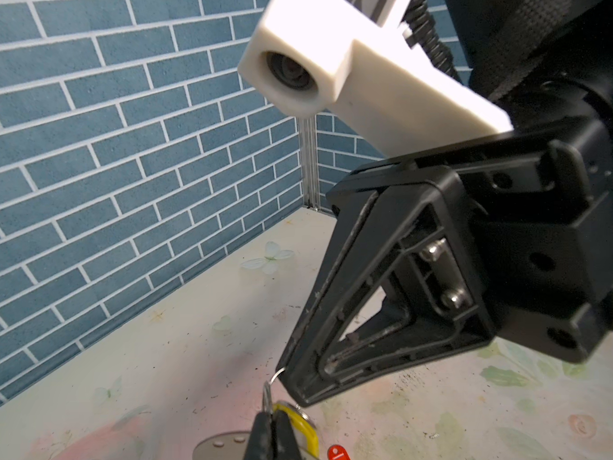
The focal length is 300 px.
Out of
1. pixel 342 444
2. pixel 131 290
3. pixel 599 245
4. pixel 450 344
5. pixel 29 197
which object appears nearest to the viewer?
pixel 599 245

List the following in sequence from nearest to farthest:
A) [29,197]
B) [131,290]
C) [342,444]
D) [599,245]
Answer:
1. [599,245]
2. [342,444]
3. [29,197]
4. [131,290]

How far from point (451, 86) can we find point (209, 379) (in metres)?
0.451

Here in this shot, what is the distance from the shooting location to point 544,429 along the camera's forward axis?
36.8 cm

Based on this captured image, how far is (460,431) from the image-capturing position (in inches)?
14.40

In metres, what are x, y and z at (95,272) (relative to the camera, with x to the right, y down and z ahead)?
(-0.373, 0.069, 0.485)

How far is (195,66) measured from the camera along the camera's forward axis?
537 millimetres

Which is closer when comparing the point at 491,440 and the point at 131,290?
the point at 491,440

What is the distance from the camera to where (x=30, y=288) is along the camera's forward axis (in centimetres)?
41.5

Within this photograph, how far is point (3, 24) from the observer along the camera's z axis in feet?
1.104

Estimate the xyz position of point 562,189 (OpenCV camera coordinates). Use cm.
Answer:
(6.6, -1.0, 9.0)

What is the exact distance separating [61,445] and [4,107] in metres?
0.422

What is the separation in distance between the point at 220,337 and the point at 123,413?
0.169 m

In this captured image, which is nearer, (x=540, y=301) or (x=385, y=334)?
(x=540, y=301)

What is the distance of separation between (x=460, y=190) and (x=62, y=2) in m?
0.529

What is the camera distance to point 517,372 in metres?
0.426

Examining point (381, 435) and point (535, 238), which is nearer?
point (535, 238)

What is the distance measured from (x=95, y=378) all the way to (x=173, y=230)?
0.276m

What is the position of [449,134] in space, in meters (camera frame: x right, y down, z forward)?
(0.048, -0.030, 0.114)

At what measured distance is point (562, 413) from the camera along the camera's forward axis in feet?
1.259

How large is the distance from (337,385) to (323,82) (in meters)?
0.096

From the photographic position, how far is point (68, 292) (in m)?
0.459

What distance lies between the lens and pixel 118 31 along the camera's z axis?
1.417 ft
